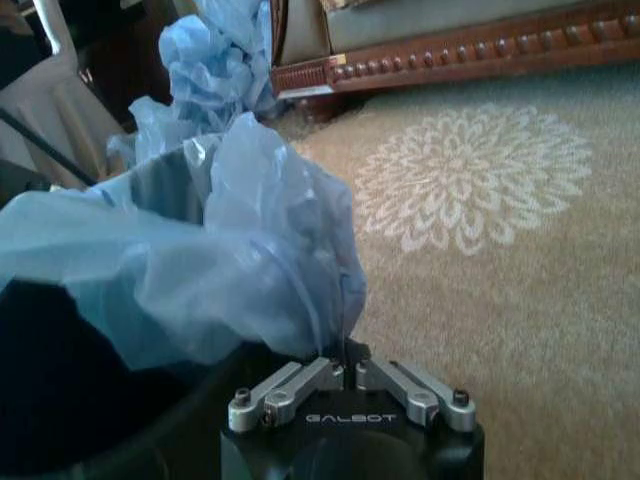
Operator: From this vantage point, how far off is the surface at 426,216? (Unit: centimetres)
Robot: 60.7 centimetres
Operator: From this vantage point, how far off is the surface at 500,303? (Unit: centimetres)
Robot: 44.1 centimetres
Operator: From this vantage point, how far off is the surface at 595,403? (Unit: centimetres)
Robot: 33.1 centimetres
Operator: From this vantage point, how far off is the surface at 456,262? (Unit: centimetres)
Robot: 51.4 centimetres
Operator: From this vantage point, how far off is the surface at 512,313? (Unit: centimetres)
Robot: 42.5 centimetres
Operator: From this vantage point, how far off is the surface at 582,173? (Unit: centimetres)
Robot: 54.6 centimetres
